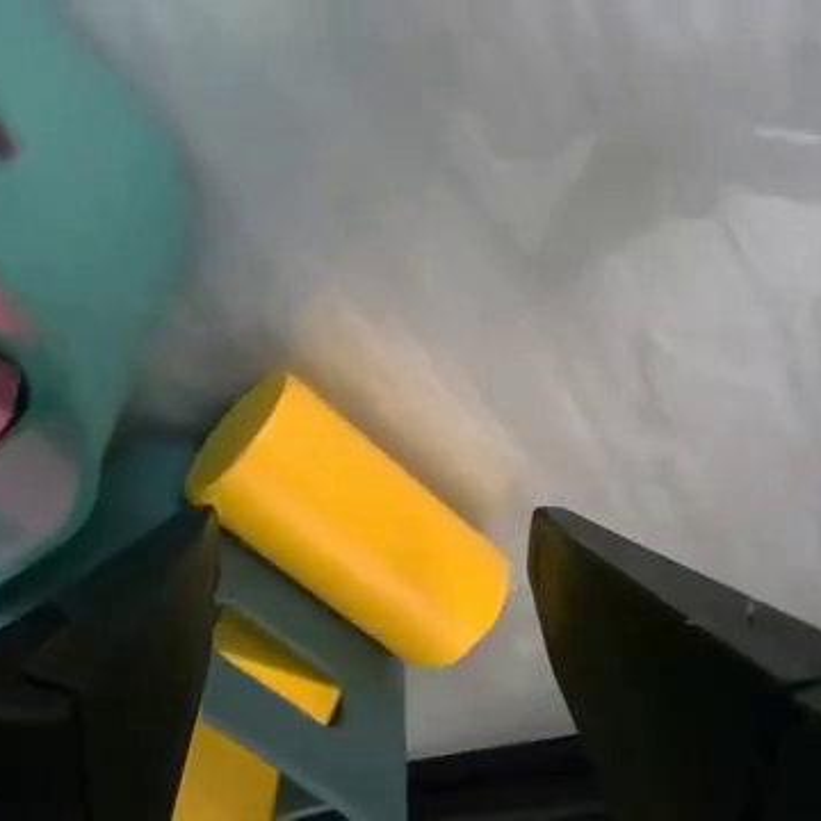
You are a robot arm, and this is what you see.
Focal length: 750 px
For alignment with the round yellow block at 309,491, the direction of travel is left.
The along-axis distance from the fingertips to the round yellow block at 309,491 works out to 2 centimetres.
